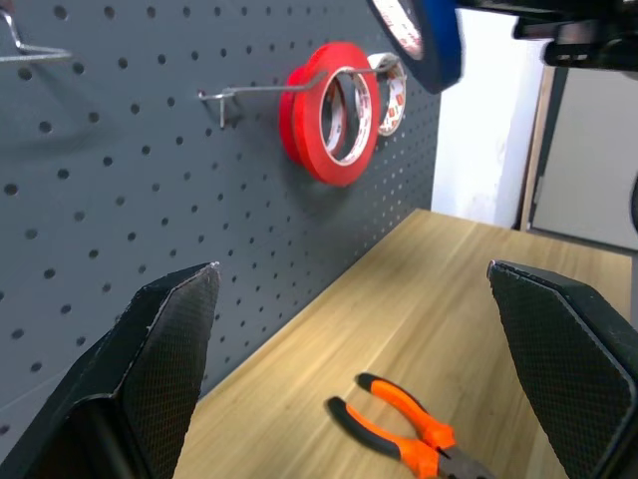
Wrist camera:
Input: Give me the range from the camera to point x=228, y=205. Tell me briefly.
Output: Roughly 32.6 centimetres.
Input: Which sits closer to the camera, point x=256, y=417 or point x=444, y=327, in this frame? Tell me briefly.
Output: Point x=256, y=417.
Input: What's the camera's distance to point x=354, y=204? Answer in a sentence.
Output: The depth is 51.9 centimetres.
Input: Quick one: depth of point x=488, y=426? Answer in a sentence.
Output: Its depth is about 30.1 centimetres.
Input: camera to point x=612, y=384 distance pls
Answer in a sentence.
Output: The depth is 6.0 centimetres.
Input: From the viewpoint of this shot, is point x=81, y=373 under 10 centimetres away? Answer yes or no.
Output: Yes
